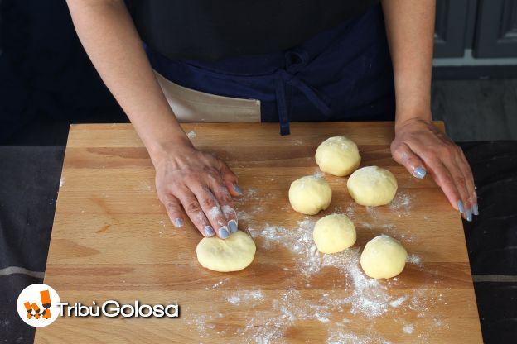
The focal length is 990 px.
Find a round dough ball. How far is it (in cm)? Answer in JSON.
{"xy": [226, 252], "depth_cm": 151.7}
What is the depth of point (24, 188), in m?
1.859
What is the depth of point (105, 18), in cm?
162.4
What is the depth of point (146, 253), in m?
1.550
